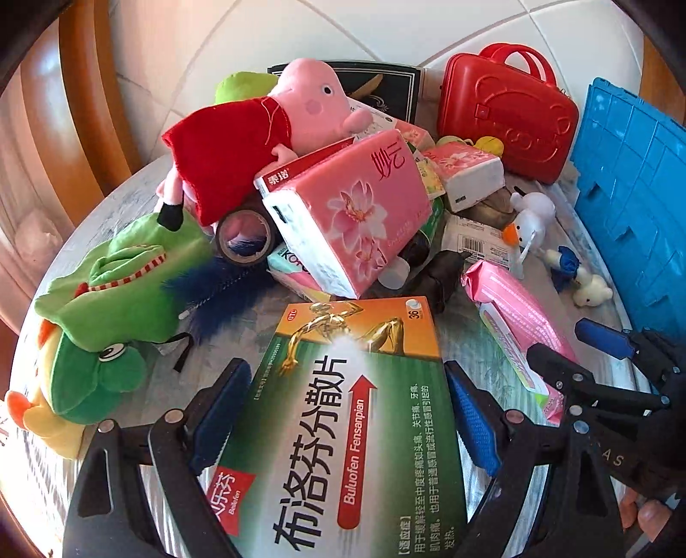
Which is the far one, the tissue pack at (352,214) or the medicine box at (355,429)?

The tissue pack, by depth.

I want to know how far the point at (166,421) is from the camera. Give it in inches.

The depth is 2.5 inches.

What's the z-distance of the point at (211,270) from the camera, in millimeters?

Its depth is about 223 millimeters.

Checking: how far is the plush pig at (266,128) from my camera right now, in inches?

I'd estimate 7.2 inches.

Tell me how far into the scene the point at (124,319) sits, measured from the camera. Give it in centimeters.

I'd estimate 16.2 centimeters.

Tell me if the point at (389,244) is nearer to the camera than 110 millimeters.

No.

